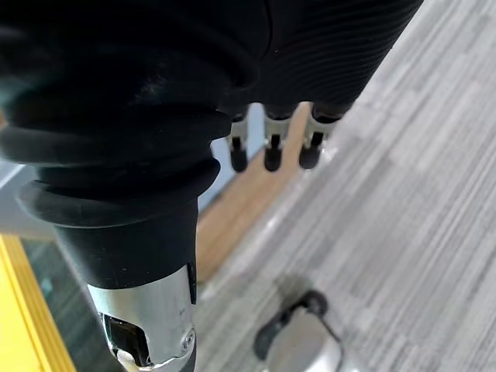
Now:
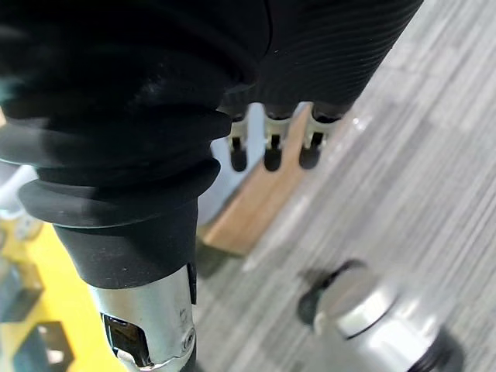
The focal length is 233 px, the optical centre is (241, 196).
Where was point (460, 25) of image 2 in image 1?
[423, 70]
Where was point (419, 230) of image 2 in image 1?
[376, 264]
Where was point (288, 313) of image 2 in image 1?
[244, 347]
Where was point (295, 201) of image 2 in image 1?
[260, 226]
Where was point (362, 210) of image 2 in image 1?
[324, 240]
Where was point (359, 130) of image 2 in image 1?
[326, 160]
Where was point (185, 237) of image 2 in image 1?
on the gripper
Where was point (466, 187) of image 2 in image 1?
[420, 225]
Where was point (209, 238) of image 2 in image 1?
hidden
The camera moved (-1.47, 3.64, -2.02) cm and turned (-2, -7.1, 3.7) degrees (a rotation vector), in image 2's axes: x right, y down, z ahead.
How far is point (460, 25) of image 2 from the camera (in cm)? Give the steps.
Match in image 1: (423, 70)
Lens distortion: too large to triangulate
Depth ≈ 53.7 cm
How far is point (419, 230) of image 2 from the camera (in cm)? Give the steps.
Match in image 1: (376, 264)
Lens distortion: small
Corrected for the turn = (376, 264) rotated by (2, 7.1, -3.7) degrees = (421, 250)
Shift in y = 250 - 230 = 20 px
Pixels from centre = 250 - 196 = 54 px
Depth = (focal length * move down - pixels from centre * move ahead) / shift = (233 * 3.64 - 54 * (-2.02)) / 20 = (848.12 - (-109.08)) / 20 = 957.2 / 20 = 47.9 cm
